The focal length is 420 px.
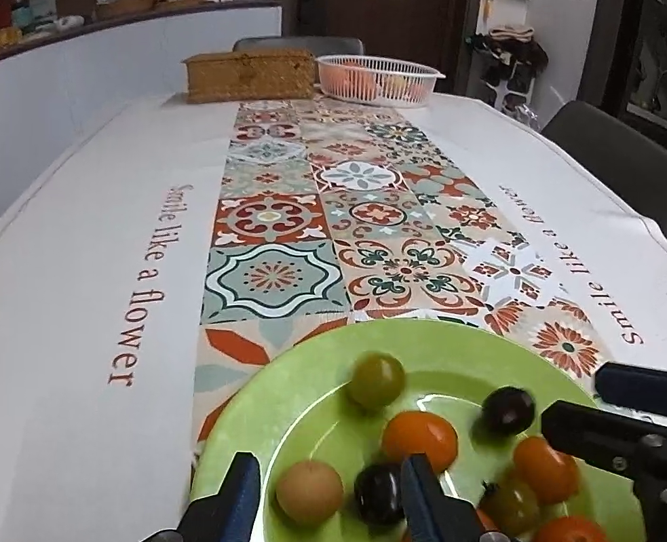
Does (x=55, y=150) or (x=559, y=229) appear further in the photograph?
(x=55, y=150)

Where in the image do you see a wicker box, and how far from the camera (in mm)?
(250,75), 752 mm

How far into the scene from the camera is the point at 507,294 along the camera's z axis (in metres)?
0.303

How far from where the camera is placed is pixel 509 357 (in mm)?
221

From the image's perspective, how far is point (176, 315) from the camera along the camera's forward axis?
10.36 inches

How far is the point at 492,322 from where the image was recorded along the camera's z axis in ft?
0.893

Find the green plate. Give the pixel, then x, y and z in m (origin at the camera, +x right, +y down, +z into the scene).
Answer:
[268, 405], at (-0.031, 0.062, 0.185)

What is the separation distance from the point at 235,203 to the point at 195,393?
225 millimetres

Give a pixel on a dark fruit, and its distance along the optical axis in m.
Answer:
(378, 493), 0.147 m

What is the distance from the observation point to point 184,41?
1453 mm

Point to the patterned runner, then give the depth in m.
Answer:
(335, 215), 0.380 m

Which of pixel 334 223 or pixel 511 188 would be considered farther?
pixel 511 188

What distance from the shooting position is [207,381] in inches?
8.64

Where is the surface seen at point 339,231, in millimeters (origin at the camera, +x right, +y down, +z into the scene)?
(5, -34, 358)

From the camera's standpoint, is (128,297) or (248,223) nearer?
(128,297)

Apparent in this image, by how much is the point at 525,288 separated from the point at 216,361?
0.240m

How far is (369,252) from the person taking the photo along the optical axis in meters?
0.332

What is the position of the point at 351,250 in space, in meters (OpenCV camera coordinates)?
(0.014, -0.016, 0.333)

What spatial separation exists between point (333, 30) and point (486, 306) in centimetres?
209.6

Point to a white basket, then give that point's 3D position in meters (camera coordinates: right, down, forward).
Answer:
(376, 75), at (0.079, -0.377, 0.733)

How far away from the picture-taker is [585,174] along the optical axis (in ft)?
1.979

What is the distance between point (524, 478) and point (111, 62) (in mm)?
1889
